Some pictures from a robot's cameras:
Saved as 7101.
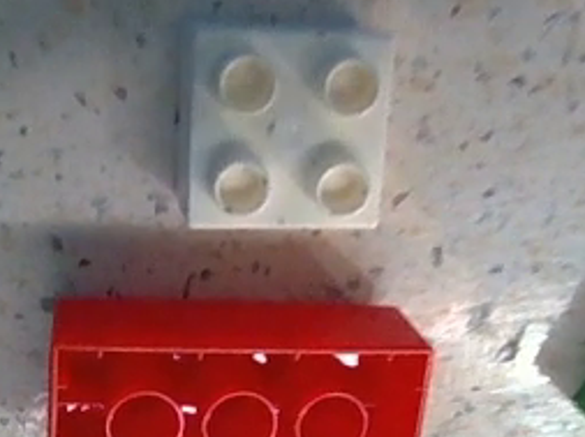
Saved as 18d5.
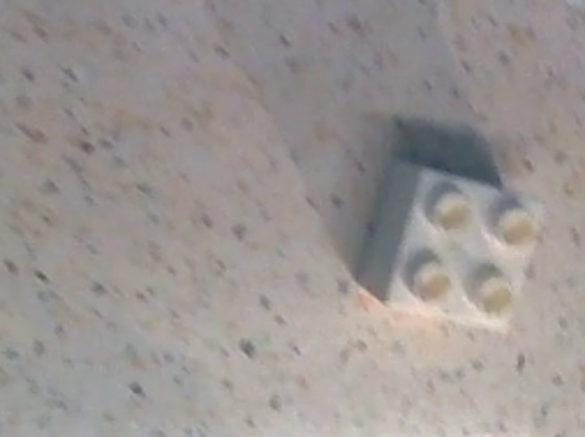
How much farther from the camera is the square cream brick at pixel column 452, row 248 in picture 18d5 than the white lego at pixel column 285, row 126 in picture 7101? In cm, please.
6.0 cm
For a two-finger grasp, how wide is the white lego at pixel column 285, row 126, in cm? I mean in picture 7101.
3.3 cm
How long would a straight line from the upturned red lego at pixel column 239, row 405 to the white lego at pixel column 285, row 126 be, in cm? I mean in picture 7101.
5.0 cm
